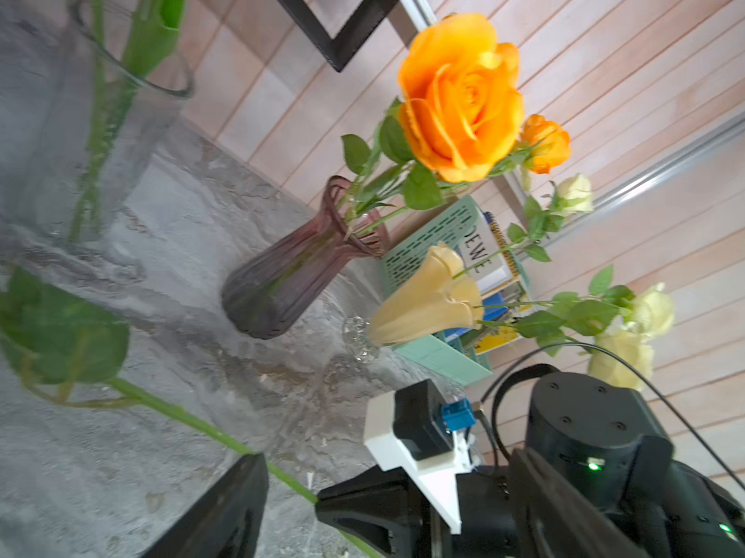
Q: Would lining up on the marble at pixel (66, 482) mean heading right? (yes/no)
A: No.
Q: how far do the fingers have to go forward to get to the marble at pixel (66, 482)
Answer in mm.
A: Looks like 84 millimeters.
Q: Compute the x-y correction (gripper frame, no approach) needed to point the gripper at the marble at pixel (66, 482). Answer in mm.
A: The gripper should go 241 millimeters to the left and 143 millimeters down.
